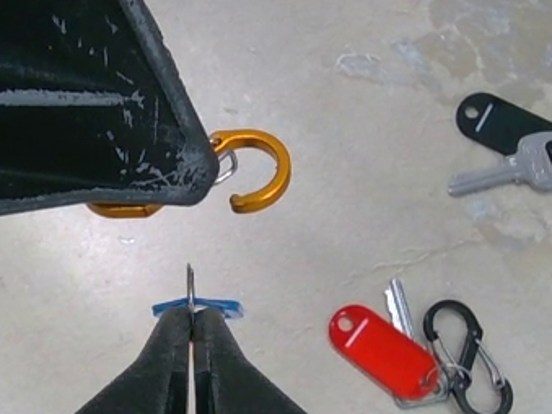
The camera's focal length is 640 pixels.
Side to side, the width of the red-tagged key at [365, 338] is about 0.021 metres.
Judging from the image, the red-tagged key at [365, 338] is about 0.049 metres long.
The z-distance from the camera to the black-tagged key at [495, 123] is 0.281 metres.
